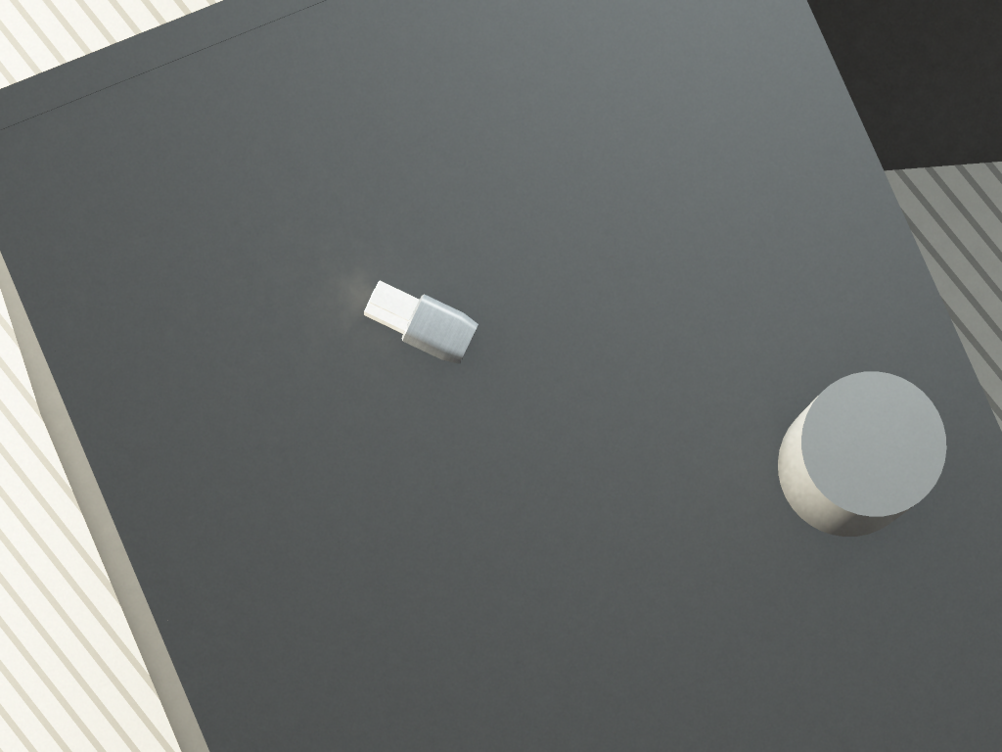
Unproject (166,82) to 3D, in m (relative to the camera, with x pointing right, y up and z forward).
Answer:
(-0.112, 0.099, 1.266)

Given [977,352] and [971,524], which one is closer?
[971,524]

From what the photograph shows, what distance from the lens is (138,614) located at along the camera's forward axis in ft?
4.832

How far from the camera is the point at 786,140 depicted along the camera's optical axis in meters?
1.278

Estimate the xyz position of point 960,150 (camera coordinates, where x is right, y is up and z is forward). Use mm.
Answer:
(229, 112, 1875)

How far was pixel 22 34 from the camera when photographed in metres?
1.890

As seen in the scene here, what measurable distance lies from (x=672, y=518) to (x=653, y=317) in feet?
0.224

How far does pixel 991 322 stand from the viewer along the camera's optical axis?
1.901m

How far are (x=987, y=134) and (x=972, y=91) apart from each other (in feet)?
0.329

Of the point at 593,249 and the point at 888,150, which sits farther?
the point at 888,150

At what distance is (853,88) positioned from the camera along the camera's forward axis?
1.718m

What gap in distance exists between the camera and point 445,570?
1245 millimetres

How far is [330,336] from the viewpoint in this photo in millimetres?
1255

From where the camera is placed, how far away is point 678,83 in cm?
127.8

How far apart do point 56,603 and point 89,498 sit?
362 millimetres

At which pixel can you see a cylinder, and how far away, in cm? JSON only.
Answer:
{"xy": [862, 453], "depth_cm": 120.8}

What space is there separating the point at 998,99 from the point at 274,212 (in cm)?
60.0

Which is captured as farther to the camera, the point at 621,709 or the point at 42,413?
the point at 42,413
